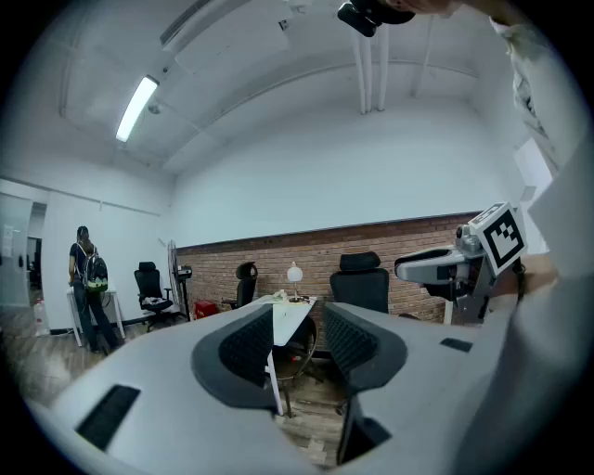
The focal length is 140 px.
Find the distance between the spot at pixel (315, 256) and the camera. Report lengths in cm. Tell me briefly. The distance between the lens and the spot at pixel (315, 256) is 142.6 centimetres.
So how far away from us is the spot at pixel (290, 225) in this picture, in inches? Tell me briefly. The depth of the spot at pixel (290, 225) is 55.0 inches.
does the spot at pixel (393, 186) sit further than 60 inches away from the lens No.
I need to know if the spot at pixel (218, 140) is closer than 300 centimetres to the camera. Yes.
